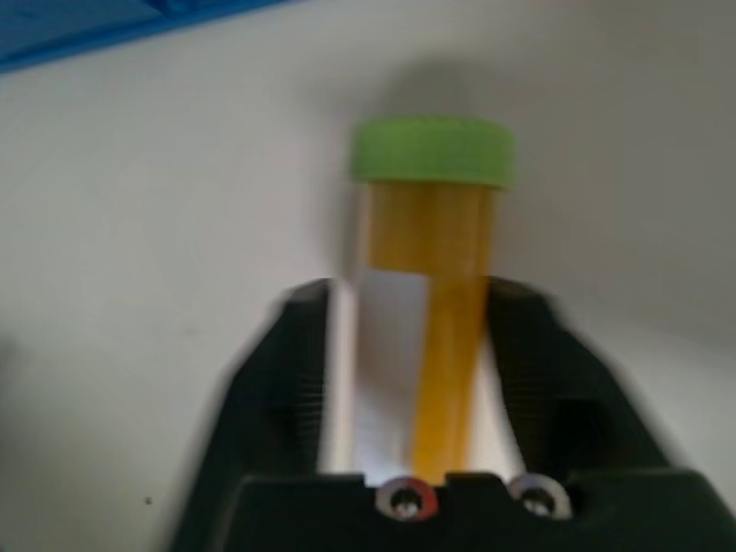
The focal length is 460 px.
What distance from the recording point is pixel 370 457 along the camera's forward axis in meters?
0.105

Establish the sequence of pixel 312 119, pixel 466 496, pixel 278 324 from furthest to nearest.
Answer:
pixel 312 119 → pixel 278 324 → pixel 466 496

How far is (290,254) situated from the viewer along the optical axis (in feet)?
0.412

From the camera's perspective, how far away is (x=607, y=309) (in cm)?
10.0

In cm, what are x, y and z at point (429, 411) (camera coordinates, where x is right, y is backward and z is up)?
(1.5, -10.1, -3.0)

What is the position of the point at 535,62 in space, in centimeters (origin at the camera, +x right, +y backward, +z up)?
(3.8, -9.9, 4.7)

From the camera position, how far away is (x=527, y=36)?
0.099 m

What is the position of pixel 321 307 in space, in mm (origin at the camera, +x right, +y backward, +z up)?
(-9, -96, -7)

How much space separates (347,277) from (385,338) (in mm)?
25

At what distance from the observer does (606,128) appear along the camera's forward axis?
0.318ft

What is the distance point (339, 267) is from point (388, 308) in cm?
2.5

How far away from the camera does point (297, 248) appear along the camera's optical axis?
0.408 ft

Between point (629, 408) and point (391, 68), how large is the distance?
0.088 metres

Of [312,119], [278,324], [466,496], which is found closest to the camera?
[466,496]

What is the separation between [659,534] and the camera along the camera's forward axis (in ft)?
0.156

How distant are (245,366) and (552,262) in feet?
0.227

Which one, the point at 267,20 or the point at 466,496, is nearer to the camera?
the point at 466,496

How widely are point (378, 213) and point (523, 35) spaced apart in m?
0.051

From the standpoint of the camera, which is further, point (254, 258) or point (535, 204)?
point (254, 258)

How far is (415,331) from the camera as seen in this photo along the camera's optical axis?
0.324 feet

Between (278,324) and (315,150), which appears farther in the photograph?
(315,150)

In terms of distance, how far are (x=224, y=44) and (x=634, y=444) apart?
0.428ft

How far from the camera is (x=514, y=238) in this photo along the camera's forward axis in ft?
0.338
